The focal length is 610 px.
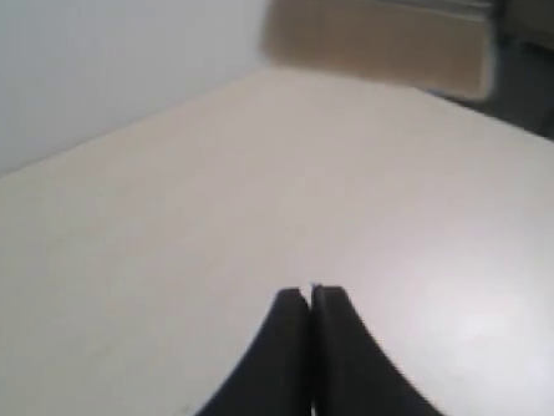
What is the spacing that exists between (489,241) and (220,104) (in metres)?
0.368

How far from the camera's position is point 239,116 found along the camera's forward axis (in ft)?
2.498

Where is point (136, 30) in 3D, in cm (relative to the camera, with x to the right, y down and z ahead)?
(-14.2, -17.9, 61.6)

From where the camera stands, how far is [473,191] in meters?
0.719

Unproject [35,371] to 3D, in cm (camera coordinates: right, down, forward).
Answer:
(-15.2, 10.3, 40.5)

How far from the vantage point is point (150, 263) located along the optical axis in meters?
0.507

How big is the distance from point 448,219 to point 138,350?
366mm

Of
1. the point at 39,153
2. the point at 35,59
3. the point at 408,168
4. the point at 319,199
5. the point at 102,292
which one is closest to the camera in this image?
the point at 102,292

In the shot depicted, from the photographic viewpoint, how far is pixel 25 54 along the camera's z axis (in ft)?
1.679

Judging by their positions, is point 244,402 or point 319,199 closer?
point 244,402

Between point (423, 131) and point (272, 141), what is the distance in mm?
239

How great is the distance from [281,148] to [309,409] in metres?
0.623

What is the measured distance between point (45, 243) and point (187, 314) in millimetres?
133

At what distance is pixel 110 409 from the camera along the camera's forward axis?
39.2 centimetres

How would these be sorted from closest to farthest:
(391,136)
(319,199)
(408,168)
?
(319,199)
(408,168)
(391,136)

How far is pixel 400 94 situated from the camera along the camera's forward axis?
3.086ft

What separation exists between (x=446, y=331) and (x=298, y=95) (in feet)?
1.466

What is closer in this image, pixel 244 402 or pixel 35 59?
pixel 244 402

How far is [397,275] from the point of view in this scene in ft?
1.825

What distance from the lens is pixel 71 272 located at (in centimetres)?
48.3

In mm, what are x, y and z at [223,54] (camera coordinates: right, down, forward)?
(-68, -195, 769)

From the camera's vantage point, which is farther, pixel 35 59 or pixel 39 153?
pixel 39 153

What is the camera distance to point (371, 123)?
0.824 m
